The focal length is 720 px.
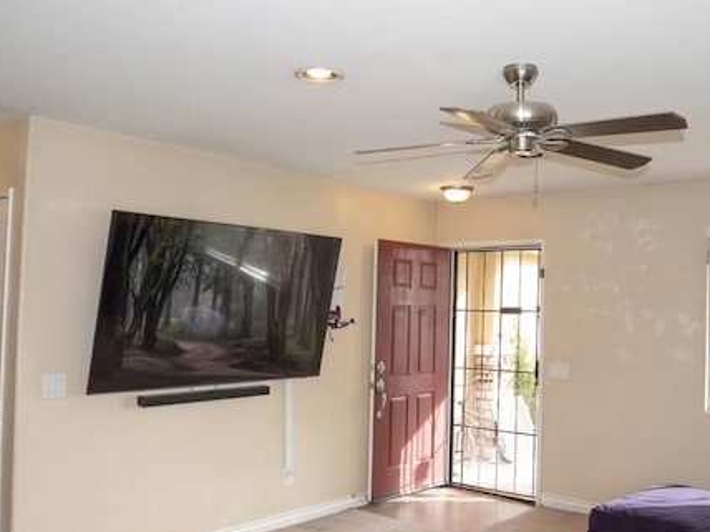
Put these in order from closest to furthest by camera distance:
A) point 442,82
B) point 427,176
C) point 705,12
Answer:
point 705,12
point 442,82
point 427,176

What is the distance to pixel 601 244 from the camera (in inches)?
215

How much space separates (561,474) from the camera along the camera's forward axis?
18.2 feet

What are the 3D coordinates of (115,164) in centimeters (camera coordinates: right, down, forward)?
(-137, -58, 428)

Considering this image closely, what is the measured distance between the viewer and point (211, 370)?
15.1 feet

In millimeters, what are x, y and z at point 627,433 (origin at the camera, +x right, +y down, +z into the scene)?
(2042, 1256, 5240)

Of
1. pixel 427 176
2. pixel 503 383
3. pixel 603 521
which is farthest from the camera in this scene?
pixel 503 383

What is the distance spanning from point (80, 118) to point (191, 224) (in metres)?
0.84

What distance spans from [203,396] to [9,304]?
1254 millimetres

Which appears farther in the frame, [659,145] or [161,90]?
[659,145]

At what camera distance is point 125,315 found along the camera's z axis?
4.15 meters

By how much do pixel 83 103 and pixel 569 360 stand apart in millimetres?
3894

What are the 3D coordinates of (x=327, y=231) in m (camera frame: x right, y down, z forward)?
(-0.20, -0.26, 5.49)

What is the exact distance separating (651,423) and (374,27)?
154 inches

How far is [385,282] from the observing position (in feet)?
19.1

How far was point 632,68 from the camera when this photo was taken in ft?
9.12

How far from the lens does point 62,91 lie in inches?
137

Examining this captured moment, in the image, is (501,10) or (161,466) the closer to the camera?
(501,10)

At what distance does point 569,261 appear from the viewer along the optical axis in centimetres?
561

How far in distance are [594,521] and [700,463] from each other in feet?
4.63

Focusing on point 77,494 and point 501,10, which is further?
point 77,494

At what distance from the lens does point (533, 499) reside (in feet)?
18.8

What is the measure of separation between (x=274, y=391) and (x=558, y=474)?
2.34 metres
